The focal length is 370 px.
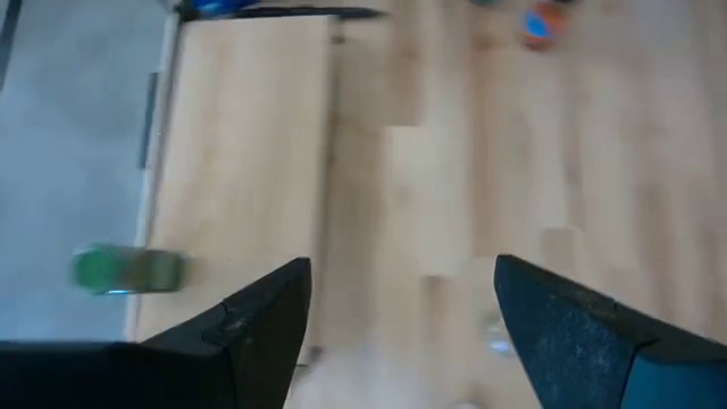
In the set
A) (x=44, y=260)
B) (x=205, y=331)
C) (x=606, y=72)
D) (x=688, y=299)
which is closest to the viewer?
(x=205, y=331)

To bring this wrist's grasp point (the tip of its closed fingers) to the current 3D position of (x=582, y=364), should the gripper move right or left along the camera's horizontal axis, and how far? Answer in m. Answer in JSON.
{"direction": "right", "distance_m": 0.030}

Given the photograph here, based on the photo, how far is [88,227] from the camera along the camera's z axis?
4.572 ft

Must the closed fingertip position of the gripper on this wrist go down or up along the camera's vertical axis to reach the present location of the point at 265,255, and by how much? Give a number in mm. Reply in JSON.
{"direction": "down", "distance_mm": 32}

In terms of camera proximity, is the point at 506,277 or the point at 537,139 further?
the point at 537,139

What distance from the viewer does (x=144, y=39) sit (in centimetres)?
154.1

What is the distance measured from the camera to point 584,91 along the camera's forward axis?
431 millimetres

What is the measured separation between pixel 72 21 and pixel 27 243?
0.99 metres

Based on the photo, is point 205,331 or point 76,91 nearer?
point 205,331

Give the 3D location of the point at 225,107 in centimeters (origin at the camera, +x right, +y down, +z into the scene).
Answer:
(-16.7, -11.9, 43.6)

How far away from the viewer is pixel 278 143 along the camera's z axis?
1.376 ft

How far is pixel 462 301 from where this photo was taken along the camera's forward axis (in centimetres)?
40.4

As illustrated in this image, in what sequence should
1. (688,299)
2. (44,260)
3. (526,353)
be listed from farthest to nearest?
1. (44,260)
2. (688,299)
3. (526,353)

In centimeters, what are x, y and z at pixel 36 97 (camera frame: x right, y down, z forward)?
(-140.7, -47.2, 155.5)

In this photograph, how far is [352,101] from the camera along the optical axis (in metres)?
0.47

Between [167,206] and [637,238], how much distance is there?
0.53 m

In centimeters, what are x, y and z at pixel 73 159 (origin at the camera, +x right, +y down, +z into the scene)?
(-118.1, -19.4, 146.7)

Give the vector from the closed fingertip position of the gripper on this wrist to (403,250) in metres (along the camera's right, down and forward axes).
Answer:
(0.033, 0.030, 0.313)

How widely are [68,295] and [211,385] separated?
67.34 inches

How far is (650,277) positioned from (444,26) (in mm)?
376

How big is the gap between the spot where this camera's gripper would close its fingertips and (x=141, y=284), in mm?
319

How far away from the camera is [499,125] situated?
436 millimetres

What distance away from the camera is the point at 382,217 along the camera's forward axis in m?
0.43

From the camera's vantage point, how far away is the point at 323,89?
0.43 meters

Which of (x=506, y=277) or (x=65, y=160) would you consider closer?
(x=506, y=277)

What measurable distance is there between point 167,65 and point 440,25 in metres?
0.35

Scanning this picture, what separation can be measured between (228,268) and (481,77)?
1.218 feet
